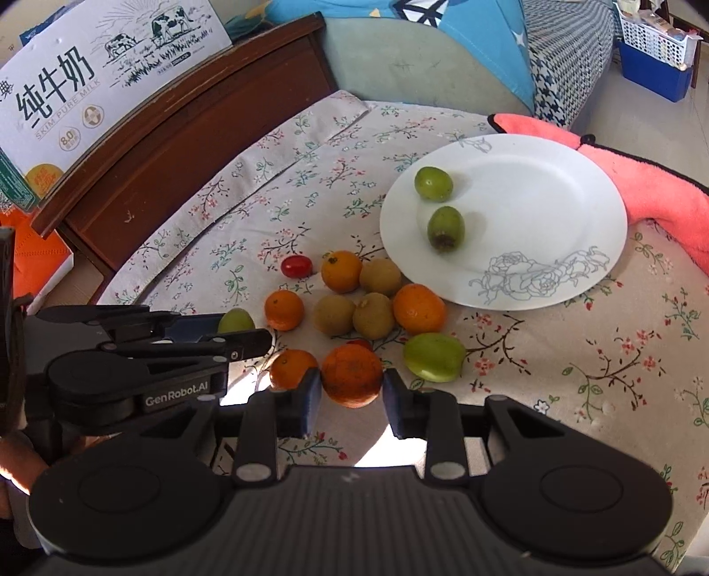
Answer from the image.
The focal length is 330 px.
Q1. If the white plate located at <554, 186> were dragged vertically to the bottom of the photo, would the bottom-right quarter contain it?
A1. Yes.

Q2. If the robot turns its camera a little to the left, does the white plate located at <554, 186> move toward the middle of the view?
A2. No.

